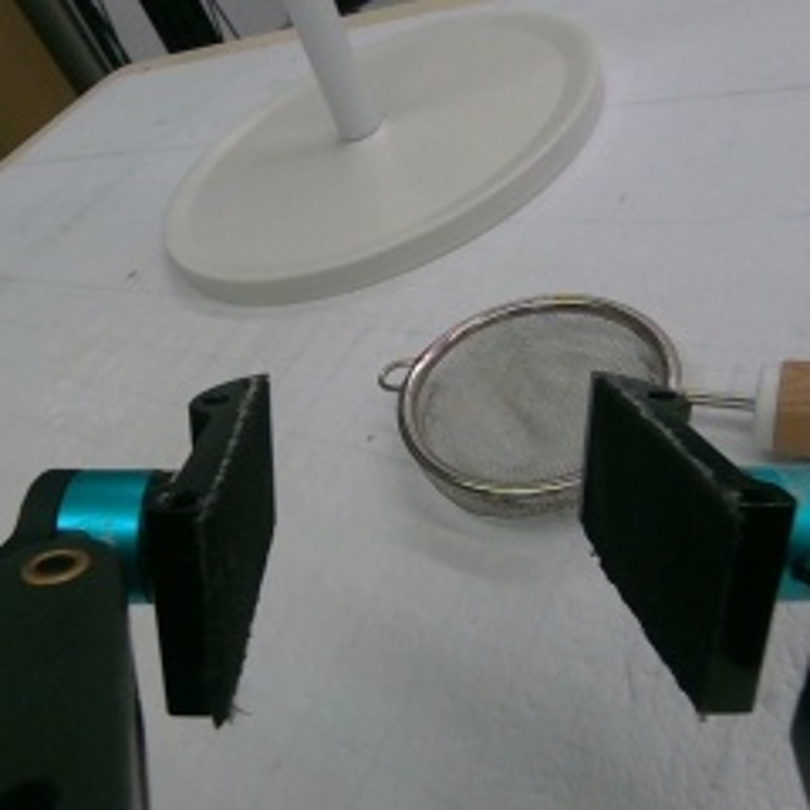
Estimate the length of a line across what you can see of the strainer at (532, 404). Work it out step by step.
True size ≈ 6.9 cm
Edges: (426, 467), (659, 330)
Size in the image = √((659 − 426)² + (467 − 330)²) = 270 px
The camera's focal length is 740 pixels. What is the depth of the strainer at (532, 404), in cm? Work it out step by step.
Depth = focal length × true size / size in the image = 740 × 6.9 / 270 = 18.9 cm
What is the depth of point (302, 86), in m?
0.409
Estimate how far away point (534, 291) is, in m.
0.229
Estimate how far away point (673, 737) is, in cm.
13.1
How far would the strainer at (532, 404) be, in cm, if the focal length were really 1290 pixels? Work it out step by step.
Depth = focal length × true size / size in the image = 1290 × 6.9 / 270 = 33.0 cm
